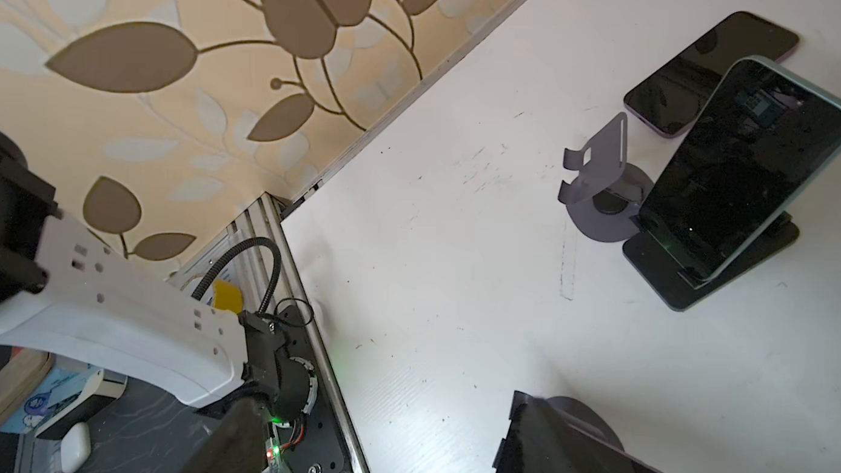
Query: In image terms, is the black stand at column 654, row 263 left of the end effector?
Result: no
Query: depth of the black stand at column 654, row 263
Measure in cm.
Result: Its depth is about 36.6 centimetres.
